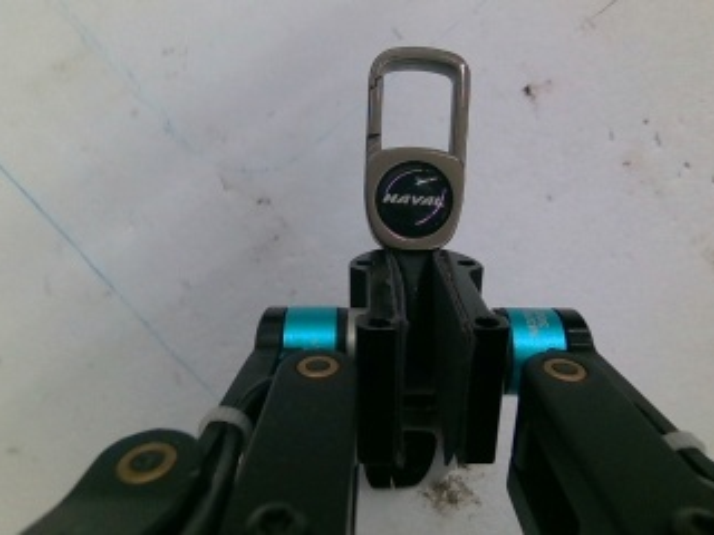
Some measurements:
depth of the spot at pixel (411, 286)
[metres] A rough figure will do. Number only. 0.11
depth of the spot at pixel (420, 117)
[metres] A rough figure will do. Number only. 0.19
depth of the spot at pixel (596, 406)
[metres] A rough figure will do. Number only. 0.07
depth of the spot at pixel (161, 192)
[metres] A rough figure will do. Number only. 0.18
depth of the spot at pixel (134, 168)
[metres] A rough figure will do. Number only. 0.18
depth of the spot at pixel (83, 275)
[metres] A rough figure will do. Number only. 0.17
